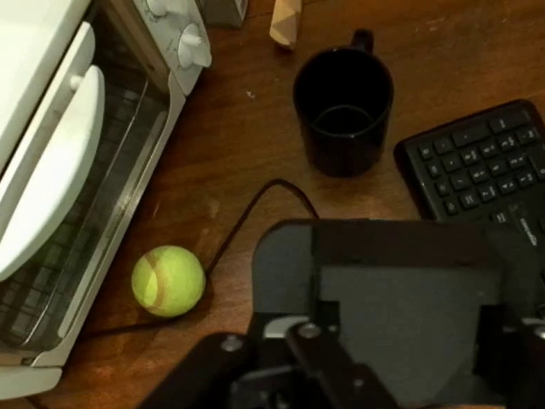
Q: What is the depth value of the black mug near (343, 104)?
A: approx. 50.0 cm
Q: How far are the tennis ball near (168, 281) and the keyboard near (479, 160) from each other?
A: approx. 29.9 cm
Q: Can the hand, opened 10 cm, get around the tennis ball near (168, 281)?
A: yes
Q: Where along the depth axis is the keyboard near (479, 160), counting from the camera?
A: approx. 46.9 cm
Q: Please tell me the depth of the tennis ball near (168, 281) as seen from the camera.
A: approx. 43.3 cm
